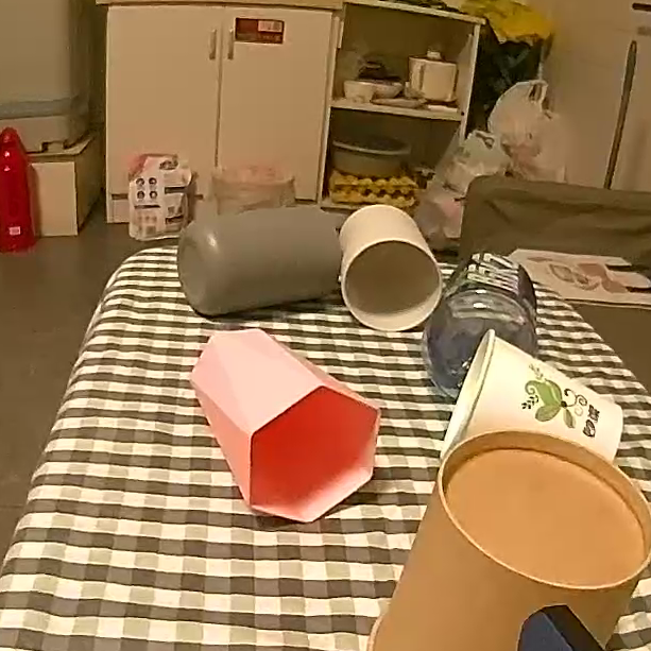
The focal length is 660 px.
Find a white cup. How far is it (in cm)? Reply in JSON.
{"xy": [387, 280], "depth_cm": 47.1}
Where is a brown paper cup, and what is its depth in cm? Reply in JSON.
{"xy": [509, 599], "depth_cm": 16.4}
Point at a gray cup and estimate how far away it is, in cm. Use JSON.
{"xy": [259, 259], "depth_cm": 43.3}
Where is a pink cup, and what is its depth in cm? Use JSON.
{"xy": [286, 429], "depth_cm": 26.7}
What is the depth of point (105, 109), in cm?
187.9
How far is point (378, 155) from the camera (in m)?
2.072
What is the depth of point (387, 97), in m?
2.004
